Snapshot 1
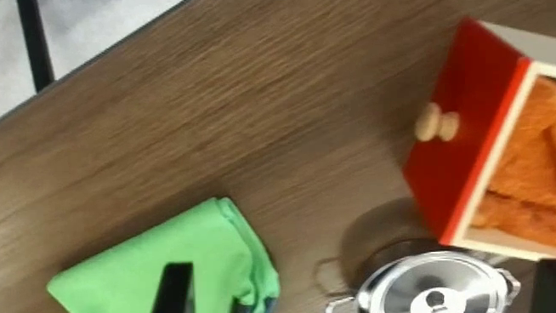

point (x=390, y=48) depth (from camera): 40.4 centimeters
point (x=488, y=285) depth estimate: 45.7 centimeters
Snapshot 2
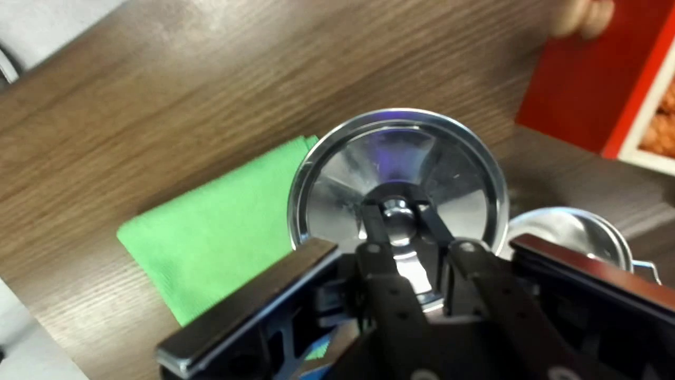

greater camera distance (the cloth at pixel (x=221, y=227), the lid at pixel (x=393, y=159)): the cloth
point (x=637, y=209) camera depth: 26.3 centimeters
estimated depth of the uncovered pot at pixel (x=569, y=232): 24.5 centimeters
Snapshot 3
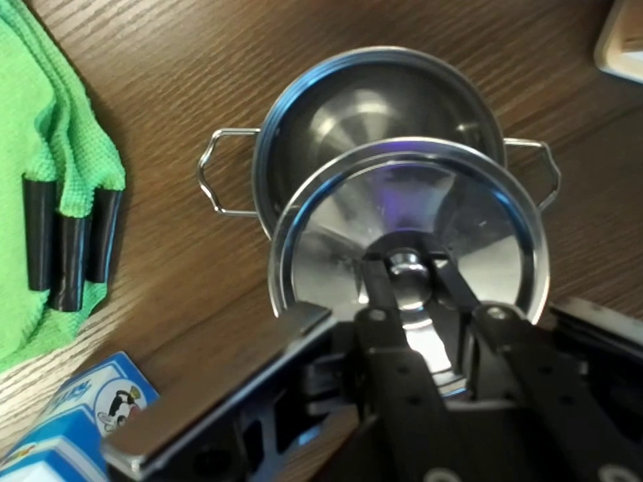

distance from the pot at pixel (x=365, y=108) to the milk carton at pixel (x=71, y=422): 18.3 centimeters
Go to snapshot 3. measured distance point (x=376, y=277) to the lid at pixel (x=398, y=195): 3.5 centimeters
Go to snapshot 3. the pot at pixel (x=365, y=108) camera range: 19.9 centimeters
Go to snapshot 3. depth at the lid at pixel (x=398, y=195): 17.6 centimeters
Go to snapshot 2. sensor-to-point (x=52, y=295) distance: 30.6 centimeters
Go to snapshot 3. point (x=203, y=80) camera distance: 21.7 centimeters
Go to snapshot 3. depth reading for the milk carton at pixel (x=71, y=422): 21.5 centimeters
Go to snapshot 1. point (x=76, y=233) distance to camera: 45.1 centimeters
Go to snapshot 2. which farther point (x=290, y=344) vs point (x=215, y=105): point (x=215, y=105)
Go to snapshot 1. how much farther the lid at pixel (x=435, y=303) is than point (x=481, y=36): 10.5 centimeters
